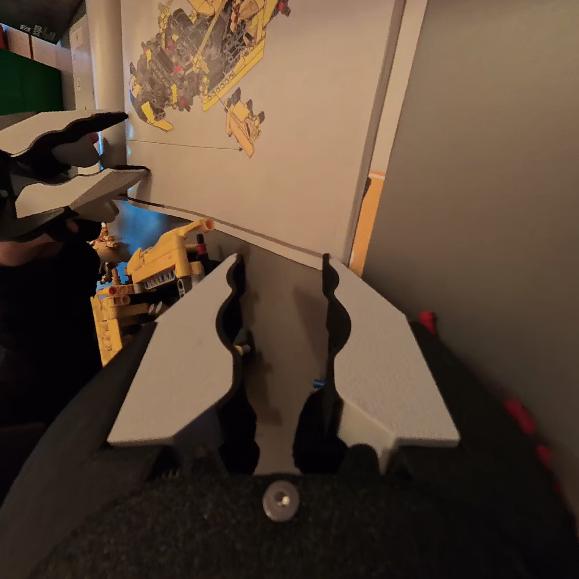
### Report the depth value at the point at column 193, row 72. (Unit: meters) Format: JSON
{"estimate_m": 0.212}

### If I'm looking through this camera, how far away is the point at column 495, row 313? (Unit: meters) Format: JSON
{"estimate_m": 0.107}

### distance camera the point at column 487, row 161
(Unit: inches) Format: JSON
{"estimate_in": 4.1}

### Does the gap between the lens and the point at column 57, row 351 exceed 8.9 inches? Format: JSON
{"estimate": true}

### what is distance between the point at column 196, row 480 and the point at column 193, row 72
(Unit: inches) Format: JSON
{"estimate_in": 9.8}

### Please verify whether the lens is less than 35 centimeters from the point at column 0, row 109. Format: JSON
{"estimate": false}

